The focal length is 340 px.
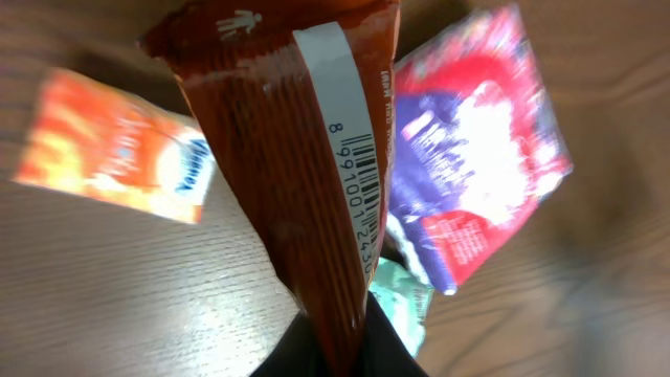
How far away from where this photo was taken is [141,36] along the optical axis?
6.68 inches

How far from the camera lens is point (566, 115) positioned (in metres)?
0.298

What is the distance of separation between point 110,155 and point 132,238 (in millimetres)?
59

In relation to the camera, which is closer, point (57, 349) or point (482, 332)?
point (57, 349)

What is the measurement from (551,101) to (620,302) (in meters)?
0.271

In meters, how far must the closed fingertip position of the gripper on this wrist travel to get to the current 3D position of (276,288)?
0.138

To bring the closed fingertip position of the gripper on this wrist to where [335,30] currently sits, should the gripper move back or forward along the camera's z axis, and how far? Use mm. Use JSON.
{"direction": "back", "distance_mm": 22}

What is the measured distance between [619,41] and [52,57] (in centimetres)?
42.5

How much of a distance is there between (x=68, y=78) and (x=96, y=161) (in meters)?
0.037

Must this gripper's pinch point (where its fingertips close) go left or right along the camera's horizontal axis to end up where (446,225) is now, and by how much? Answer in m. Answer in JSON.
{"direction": "right", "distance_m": 0.063}

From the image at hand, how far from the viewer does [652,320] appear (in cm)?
42.4

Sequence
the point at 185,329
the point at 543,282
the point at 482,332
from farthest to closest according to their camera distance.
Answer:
the point at 543,282 → the point at 482,332 → the point at 185,329

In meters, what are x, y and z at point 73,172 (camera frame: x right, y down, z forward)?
(-0.112, -0.007, 0.143)

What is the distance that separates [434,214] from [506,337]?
213 millimetres

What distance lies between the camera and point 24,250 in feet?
0.554

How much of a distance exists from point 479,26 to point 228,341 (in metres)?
0.241

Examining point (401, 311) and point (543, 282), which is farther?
point (543, 282)

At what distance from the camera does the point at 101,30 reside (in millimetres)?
164

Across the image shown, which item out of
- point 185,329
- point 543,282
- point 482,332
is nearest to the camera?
point 185,329

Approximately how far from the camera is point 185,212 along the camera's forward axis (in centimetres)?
16.4

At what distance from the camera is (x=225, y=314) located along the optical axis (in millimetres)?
214

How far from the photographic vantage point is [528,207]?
8.41 inches

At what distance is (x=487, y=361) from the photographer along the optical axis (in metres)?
0.319

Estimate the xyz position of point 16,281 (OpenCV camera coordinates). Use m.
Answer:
(-0.162, 0.046, 0.170)

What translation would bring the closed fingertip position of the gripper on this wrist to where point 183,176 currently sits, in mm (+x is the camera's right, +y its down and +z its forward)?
(-71, -40, 64)

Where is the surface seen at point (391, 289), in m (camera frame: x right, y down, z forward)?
(0.033, 0.063, 0.213)
